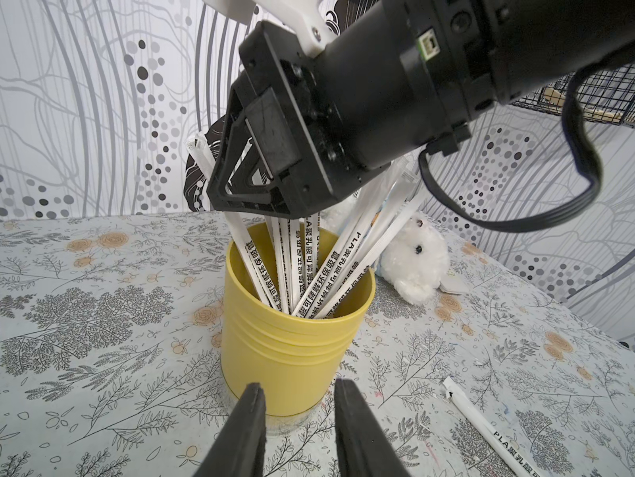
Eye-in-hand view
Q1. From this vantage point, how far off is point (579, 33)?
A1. That's 8.6cm.

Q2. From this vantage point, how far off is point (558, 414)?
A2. That's 36.2cm.

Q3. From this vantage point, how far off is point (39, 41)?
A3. That's 31.9cm.

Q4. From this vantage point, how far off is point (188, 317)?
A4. That's 31.9cm.

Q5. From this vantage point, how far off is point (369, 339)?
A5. That's 37.2cm.

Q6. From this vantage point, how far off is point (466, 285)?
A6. That's 55.6cm.

